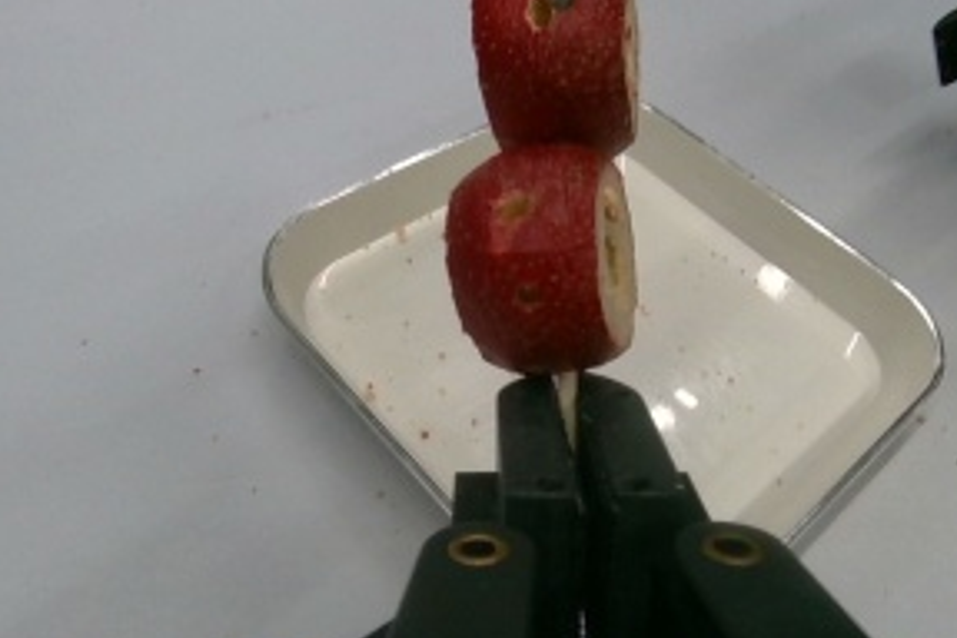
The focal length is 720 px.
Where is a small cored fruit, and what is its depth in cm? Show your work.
Location: (539, 260)
Endpoints: (529, 146), (551, 371)
Apparent size = √((551 - 529)² + (371 - 146)²) = 226 px
Physical size ≈ 2.9 cm
Depth = focal length × physical size / apparent size = 720 × 2.9 / 226 = 9.2 cm
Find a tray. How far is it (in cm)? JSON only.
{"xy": [785, 360], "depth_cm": 21.1}
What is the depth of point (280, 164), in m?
0.240
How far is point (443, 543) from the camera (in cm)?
7.2
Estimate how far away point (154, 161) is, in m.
0.235
